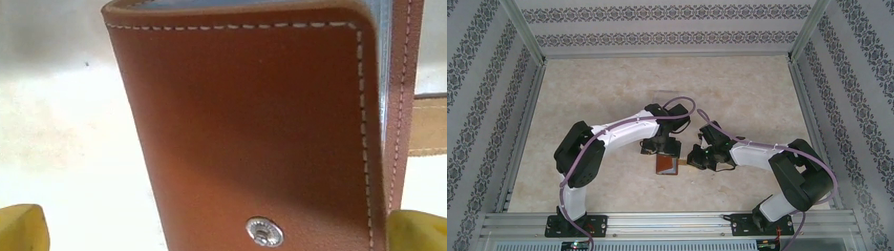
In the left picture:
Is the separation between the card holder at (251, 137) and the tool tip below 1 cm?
No.
